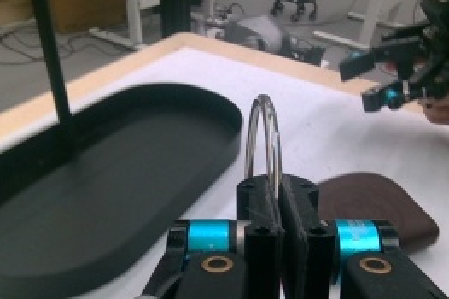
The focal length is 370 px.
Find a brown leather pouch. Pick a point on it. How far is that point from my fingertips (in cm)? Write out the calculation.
Where the fingertips would meet: pixel (274, 223), depth ≈ 11.2 cm
Brown leather pouch: pixel (359, 195), depth ≈ 31.4 cm
Ahead = object depth - fingertip depth = 31.4 - 11.2 = 20.2 cm
Right of the fingertips ≈ 9.1 cm
Down from the fingertips ≈ -1.2 cm
Distance = √(ahead² + right² + down²) = √(20.2² + 9.1² + (-1.2)²) = 22.2 cm
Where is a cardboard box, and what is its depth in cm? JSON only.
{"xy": [81, 14], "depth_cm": 224.7}
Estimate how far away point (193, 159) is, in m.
0.376
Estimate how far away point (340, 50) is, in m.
2.495
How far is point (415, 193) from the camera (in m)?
0.372
